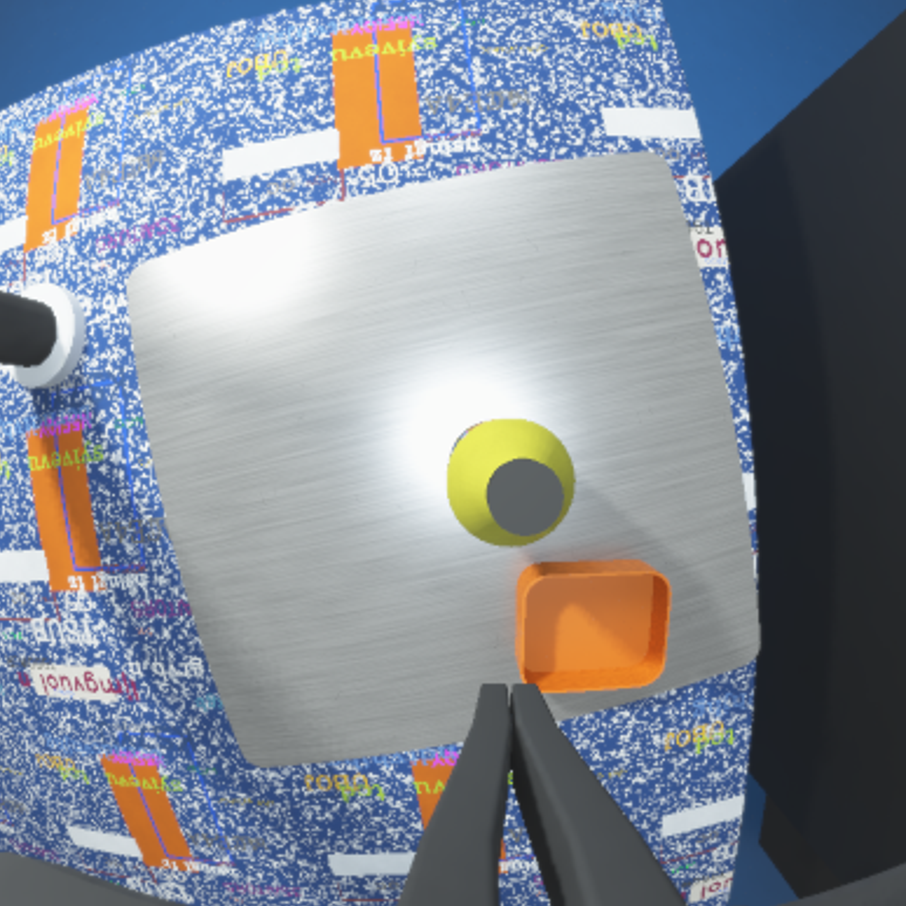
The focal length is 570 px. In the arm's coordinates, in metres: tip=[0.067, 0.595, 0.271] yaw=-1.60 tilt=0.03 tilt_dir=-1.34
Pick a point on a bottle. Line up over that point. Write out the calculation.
Bottle: at (513, 485)
Going straight down, the gripper lands at: (471, 520)
Error right in the picture ≈ 0.010 m
Error up in the picture ≈ 0.045 m
Picture right, in the arm's axes = (cos(yaw), sin(yaw)) = (cos(-1.60), sin(-1.60)) = (-0.029, -1.000)
Picture up, in the arm's axes = (-sin(yaw), cos(yaw)) = (1.000, -0.029)
Move = error right * picture right + error up * picture up = 0.010 * (-0.029, -1.000) + 0.045 * (1.000, -0.029) = (0.045, -0.011) m
Goal = tip + move = (0.067, 0.595) + (0.045, -0.011) = (0.112, 0.584) m
Distance to move = sqrt(0.045^2 + (-0.011)^2) = 0.046 m
Lined up before moving (within 0.02 m)? 0.046 >= 0.02, so no
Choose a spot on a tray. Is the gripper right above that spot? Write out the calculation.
Tray: at (591, 626)
Going straight down, the gripper lands at: (471, 520)
Error right in the picture ≈ 0.093 m
Error up in the picture ≈ -0.082 m
Picture right, in the arm's axes = (cos(yaw), sin(yaw)) = (cos(-1.60), sin(-1.60)) = (-0.029, -1.000)
Picture up, in the arm's axes = (-sin(yaw), cos(yaw)) = (1.000, -0.029)
Move = error right * picture right + error up * picture up = 0.093 * (-0.029, -1.000) + (-0.082) * (1.000, -0.029) = (-0.085, -0.091) m
Goal = tip + move = (0.067, 0.595) + (-0.085, -0.091) = (-0.018, 0.504) m
Distance to move = sqrt((-0.085)^2 + (-0.091)^2) = 0.125 m
Lined up (within 0.02 m)? 0.125 >= 0.02, so no
